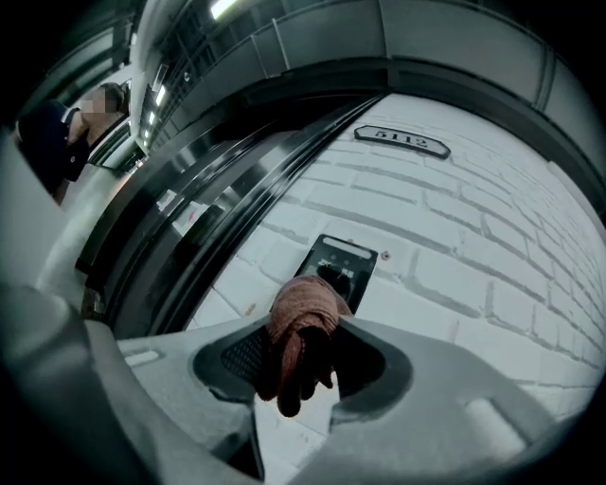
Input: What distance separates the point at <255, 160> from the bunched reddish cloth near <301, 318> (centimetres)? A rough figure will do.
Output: roughly 100cm
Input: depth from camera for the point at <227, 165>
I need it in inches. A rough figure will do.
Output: Roughly 36in.
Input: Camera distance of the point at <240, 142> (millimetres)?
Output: That's 918mm.
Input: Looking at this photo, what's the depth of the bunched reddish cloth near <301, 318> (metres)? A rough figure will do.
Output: Estimated at 0.07m.
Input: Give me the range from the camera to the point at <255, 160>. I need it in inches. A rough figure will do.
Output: Maybe 33in.
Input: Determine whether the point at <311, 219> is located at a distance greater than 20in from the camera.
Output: no
